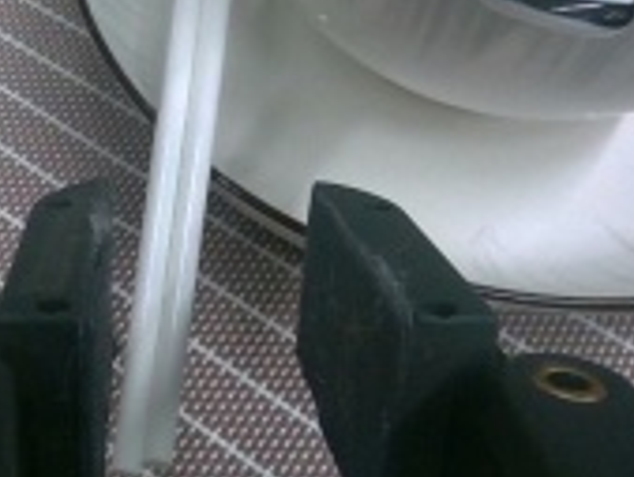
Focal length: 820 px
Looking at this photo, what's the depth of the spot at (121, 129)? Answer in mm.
179
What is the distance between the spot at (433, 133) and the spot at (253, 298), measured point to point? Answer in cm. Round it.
5
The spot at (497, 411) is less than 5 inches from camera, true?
Yes
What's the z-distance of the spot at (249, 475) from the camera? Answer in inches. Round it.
6
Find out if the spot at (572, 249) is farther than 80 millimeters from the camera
Yes
